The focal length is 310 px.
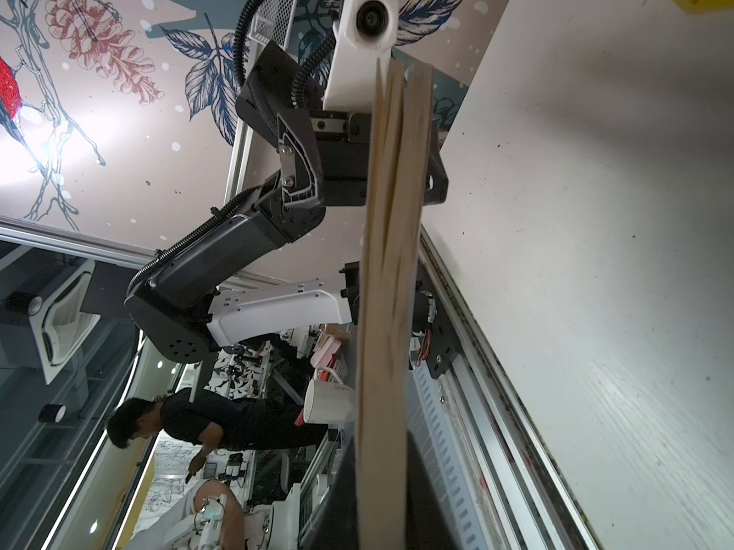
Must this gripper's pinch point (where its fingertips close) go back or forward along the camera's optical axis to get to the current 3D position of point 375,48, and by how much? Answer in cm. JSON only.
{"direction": "forward", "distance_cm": 11.6}

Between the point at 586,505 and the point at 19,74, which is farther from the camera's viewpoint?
the point at 19,74

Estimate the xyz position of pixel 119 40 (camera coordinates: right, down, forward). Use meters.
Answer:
(-0.411, -0.368, 0.532)

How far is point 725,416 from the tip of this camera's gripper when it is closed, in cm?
22.9

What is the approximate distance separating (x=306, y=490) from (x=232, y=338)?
668 mm

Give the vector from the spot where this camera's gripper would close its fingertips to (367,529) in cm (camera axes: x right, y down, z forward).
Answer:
(-0.3, 0.0, -3.0)

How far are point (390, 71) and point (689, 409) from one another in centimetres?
26.6

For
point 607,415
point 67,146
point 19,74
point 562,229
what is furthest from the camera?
point 67,146

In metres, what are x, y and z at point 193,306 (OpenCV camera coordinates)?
(-0.229, 0.039, 0.424)

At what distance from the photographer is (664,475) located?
197 millimetres

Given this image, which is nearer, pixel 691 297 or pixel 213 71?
pixel 691 297

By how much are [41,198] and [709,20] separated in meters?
1.01

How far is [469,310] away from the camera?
16.89 inches

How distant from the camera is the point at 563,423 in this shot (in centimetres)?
26.7

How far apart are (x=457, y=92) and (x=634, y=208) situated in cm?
48.0

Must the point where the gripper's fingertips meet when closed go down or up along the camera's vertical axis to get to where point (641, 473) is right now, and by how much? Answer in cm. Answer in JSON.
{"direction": "down", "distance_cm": 8.1}

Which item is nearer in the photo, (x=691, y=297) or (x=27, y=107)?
(x=691, y=297)

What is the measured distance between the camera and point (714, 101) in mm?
210

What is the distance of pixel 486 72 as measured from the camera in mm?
505

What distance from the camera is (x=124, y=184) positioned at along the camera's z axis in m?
0.65

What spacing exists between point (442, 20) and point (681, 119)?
18.67 inches

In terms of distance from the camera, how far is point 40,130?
0.59 meters

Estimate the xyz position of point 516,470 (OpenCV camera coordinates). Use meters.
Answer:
(0.148, 0.180, 0.301)

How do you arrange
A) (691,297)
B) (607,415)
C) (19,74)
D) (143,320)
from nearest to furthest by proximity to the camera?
(691,297) < (607,415) < (143,320) < (19,74)

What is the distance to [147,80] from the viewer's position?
1.851 ft

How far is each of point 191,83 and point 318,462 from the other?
2.798 feet

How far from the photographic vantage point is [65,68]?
21.45 inches
